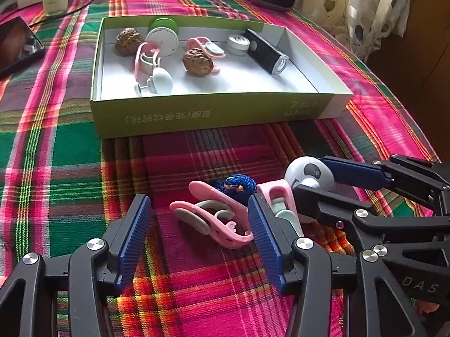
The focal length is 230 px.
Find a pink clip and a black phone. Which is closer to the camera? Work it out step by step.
Pink clip: at (222, 232), depth ≈ 11.4 cm
Black phone: at (12, 47), depth ≈ 20.0 cm
Depths: 11.4 < 20.0
Answer: pink clip
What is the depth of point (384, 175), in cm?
12.5
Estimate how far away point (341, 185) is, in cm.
16.8
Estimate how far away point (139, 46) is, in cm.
21.4
